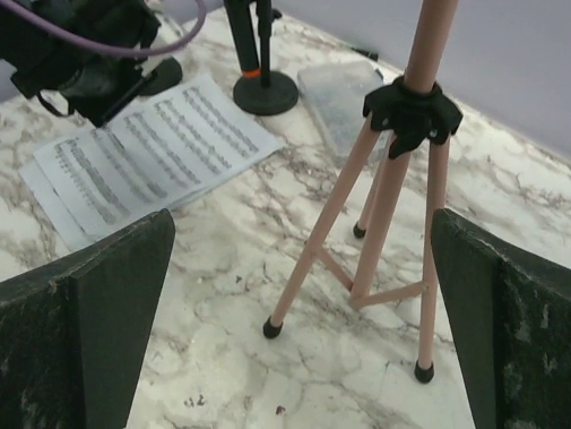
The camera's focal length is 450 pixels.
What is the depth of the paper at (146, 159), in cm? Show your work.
Physical span ~ 31.8 cm
Edges: (43, 206), (246, 114)
Apparent span = sqrt((246 - 43)**2 + (206 - 114)**2) = 223 px
Distance = focal length * physical span / apparent span = 450 * 31.8 / 223 = 64.2 cm
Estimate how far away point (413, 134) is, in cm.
27.6
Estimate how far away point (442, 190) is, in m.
0.312
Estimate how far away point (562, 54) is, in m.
0.651
